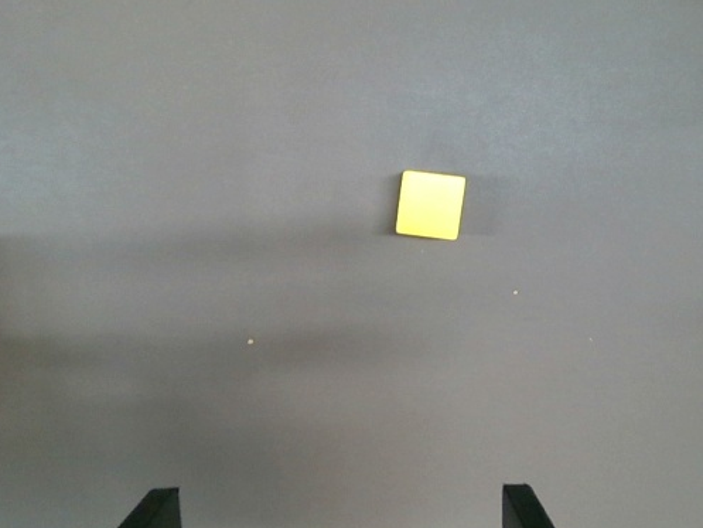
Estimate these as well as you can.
> Find the depth of the point at [53, 428].
54.7 cm
> Quick one: the point at [511, 30] or the point at [126, 405], which is farther out from the camera?
the point at [126, 405]
> the depth at the point at [355, 448]?
52.0 cm
> Report the point-to-point distance between the point at [473, 67] and the point at [511, 30].
4.1 cm
> i need the depth for the point at [473, 67]
45.6 cm
> camera to the point at [245, 307] distance pls
50.8 cm
